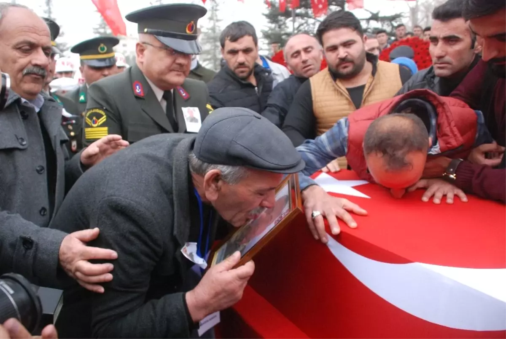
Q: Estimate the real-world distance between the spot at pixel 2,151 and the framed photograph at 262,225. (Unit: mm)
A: 732 mm
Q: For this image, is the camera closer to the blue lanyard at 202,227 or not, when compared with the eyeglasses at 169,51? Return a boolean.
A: True
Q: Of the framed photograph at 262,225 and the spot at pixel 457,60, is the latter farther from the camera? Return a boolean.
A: True
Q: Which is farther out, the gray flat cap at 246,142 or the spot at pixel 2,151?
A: The spot at pixel 2,151
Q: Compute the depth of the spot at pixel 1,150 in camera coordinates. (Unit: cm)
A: 173.1 cm
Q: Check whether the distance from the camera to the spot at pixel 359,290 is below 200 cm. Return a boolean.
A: True
